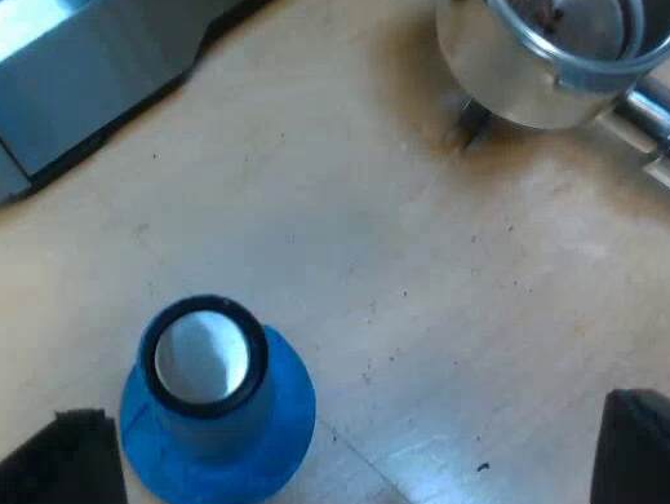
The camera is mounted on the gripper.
Along the optical axis, the spot at column 550, row 198 is offset behind the spot at column 249, row 495 by 0.05 m.
Of the two, the spot at column 436, row 381 and the spot at column 597, row 91, the one nearest the camera is the spot at column 597, row 91.
The spot at column 478, row 234 and the spot at column 436, row 381 are 0.05 m apart.
In camera coordinates, the spot at column 478, row 234 has a depth of 0.24 m.
The spot at column 267, row 185 lies at roughly 0.24 m from the camera.
Relative to the camera, the spot at column 172, row 282 sits at a depth of 0.22 m.
The actual distance between the spot at column 550, row 198 and the spot at column 172, row 282 is close to 0.12 m.
